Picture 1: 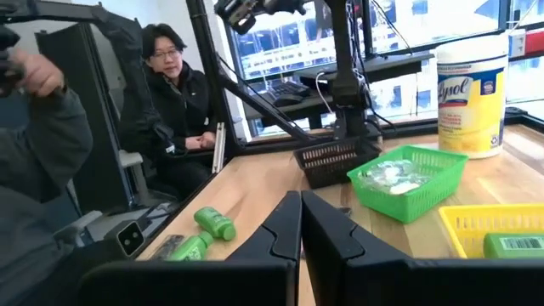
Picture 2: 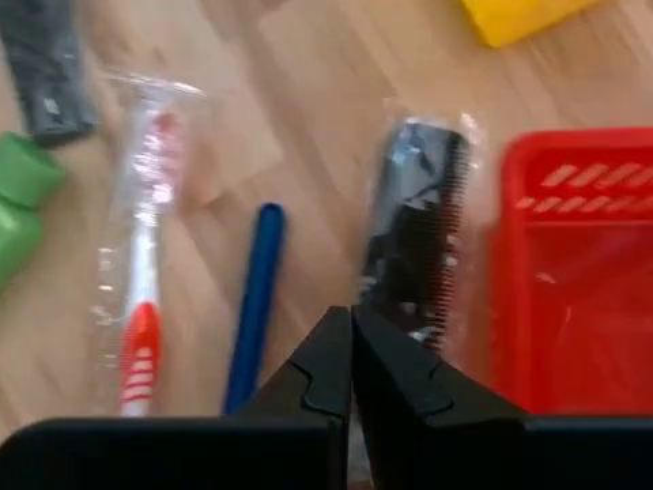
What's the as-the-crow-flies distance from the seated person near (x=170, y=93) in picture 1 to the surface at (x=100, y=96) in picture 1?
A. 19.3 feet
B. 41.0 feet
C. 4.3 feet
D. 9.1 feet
C
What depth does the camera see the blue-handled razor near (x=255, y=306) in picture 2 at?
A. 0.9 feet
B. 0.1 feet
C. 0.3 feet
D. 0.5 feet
D
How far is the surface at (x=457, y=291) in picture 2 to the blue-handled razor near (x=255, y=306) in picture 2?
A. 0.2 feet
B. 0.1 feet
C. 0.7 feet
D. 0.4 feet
A
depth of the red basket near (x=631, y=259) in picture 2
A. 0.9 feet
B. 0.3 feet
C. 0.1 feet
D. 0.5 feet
D
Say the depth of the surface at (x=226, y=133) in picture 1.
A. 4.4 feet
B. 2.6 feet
B
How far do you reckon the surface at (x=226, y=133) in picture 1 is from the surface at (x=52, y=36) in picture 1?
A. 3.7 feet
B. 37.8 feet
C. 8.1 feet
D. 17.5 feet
C
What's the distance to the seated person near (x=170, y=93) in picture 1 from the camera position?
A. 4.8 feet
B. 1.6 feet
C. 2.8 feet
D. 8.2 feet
A
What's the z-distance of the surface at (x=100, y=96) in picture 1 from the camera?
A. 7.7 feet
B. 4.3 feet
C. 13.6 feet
A
